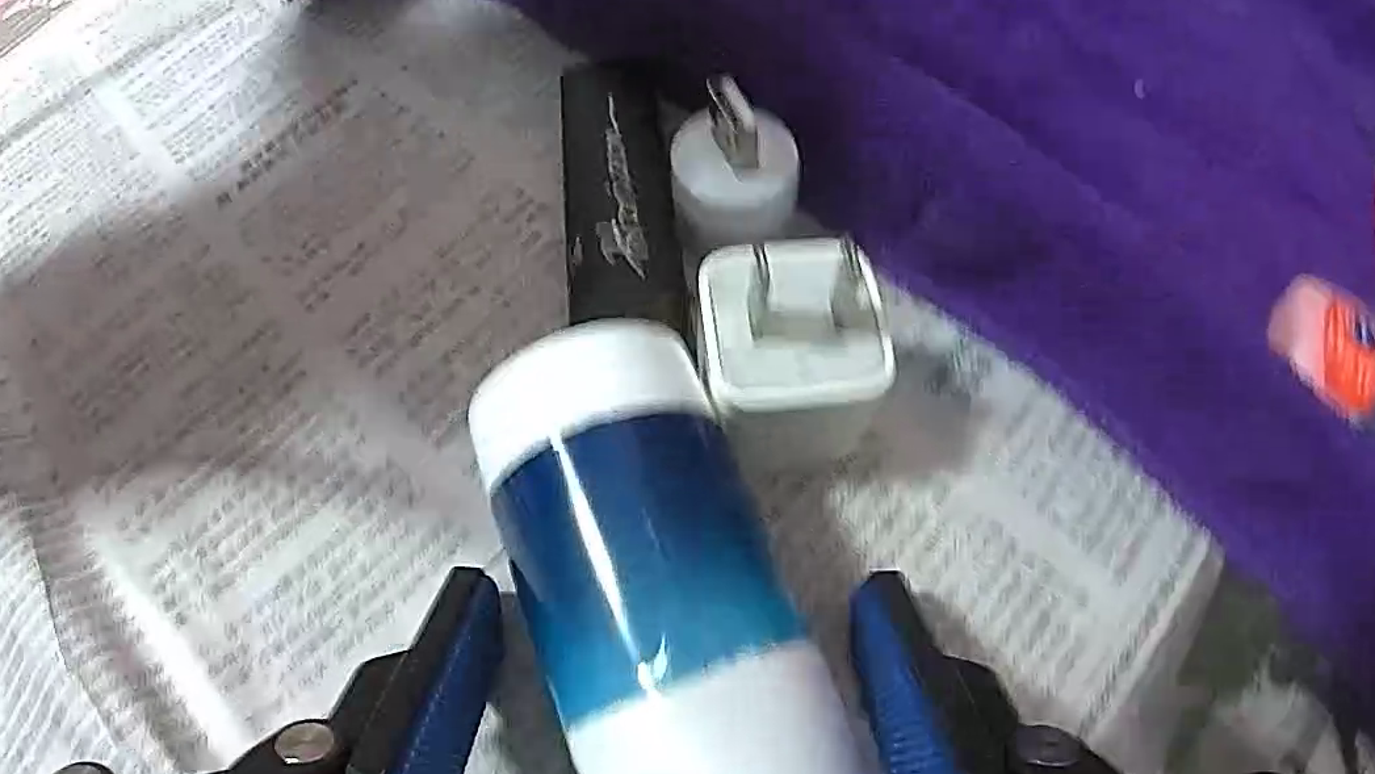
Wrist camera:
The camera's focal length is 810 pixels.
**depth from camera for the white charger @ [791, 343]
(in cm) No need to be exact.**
12 cm, roughly.

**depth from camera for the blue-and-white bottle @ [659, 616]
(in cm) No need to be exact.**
9 cm, roughly.

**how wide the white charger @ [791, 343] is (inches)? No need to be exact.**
Approximately 1 in.

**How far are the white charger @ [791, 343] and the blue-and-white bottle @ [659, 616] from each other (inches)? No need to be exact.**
approx 2 in

